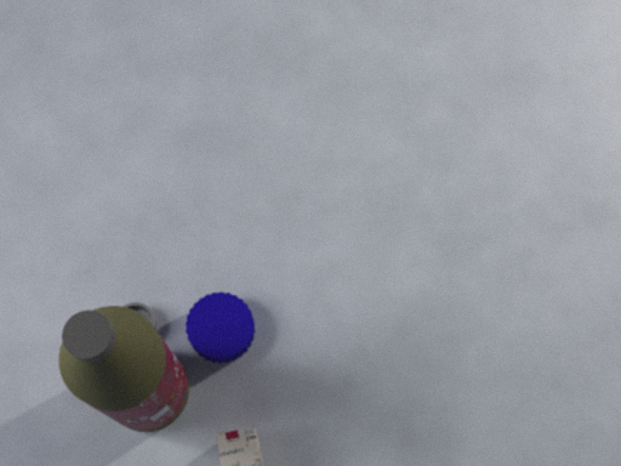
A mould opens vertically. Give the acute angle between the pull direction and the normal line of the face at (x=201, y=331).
0°.

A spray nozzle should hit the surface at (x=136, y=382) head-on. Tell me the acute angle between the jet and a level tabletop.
27°.

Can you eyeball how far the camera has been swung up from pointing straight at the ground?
19°.

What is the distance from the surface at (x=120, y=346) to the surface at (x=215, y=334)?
17.8 cm.

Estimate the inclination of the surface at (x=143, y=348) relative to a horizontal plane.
63°.

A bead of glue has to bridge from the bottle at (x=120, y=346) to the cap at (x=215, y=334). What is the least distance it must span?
1.6 cm.

